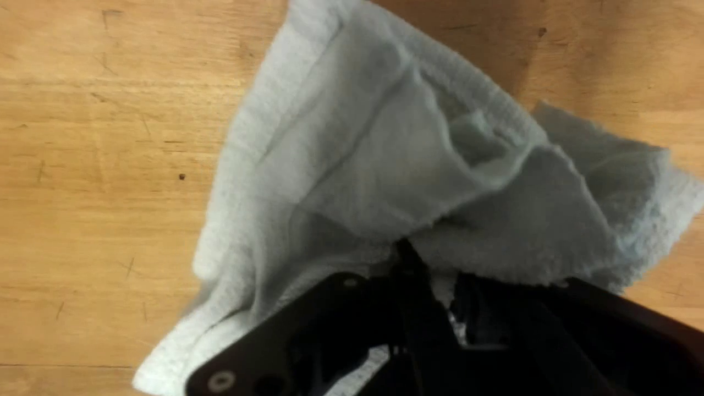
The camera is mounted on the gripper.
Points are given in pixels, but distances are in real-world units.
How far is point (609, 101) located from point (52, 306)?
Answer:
42.3cm
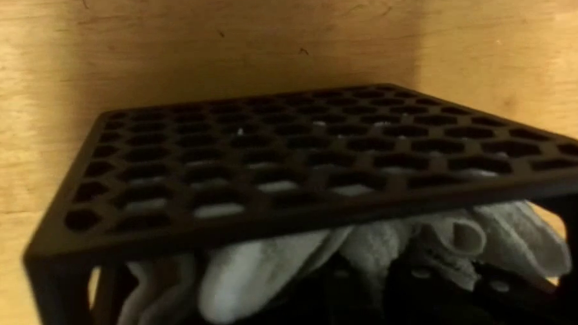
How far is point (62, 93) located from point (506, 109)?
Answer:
21.8cm
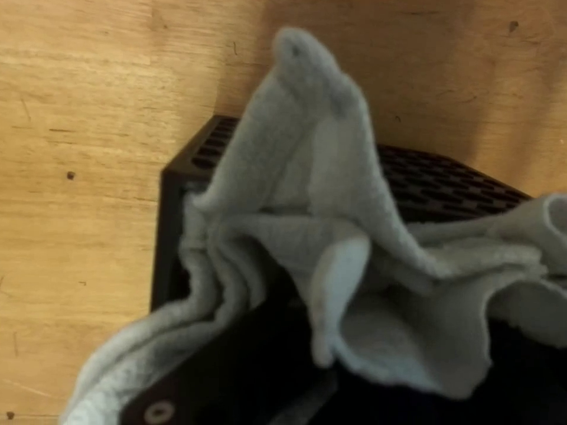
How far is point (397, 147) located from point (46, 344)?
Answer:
24.2cm
